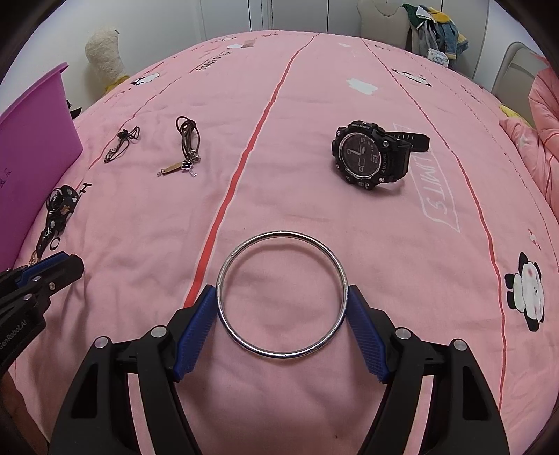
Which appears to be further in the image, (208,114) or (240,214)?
(208,114)

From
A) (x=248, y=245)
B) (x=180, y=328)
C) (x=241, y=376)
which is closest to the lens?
(x=180, y=328)

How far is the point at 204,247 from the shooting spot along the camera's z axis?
0.138 m

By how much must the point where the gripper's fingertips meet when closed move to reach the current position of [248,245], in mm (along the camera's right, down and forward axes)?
(-22, -32, 7)

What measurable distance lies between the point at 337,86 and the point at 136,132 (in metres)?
0.324

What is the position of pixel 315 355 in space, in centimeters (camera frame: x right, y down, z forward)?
(1.9, 6.3, 10.3)

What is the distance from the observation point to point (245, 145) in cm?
19.4

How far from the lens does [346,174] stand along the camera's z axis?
16.6cm

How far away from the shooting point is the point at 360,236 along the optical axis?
0.458 feet

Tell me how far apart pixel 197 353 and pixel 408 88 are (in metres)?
0.541

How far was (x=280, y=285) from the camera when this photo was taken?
0.408ft

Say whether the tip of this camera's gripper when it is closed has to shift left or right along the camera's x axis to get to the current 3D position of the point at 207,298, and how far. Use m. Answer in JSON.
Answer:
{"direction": "left", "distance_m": 0.039}

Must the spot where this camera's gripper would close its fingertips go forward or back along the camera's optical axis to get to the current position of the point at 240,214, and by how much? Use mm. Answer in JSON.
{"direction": "forward", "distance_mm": 22}

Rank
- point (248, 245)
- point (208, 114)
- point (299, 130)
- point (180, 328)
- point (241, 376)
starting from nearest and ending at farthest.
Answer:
point (180, 328) → point (241, 376) → point (248, 245) → point (299, 130) → point (208, 114)

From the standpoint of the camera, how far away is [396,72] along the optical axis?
38.0 cm

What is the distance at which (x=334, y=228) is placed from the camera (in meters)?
0.143

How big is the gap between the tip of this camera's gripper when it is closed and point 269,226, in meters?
0.049

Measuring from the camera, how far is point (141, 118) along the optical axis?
25.2 cm

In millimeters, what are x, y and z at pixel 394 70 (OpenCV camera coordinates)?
(314, -466, 393)

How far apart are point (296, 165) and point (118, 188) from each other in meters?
0.186

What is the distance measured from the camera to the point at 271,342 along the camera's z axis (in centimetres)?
10.7

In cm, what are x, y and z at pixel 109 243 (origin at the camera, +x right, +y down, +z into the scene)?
(-14.7, 0.4, 14.1)

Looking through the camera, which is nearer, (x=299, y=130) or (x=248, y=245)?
(x=248, y=245)

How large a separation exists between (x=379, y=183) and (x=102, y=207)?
262 mm

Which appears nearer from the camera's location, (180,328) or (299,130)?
(180,328)

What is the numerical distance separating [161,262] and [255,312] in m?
0.075

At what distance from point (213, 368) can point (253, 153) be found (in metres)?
0.173
